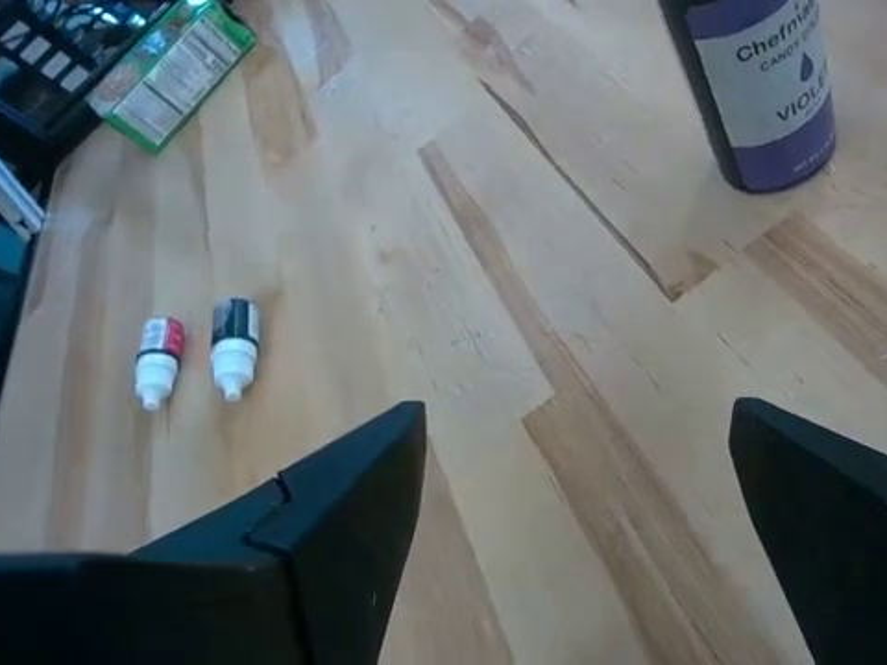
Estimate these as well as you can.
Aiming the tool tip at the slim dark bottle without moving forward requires four centimetres right and six centimetres up.
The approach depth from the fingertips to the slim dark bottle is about six centimetres.
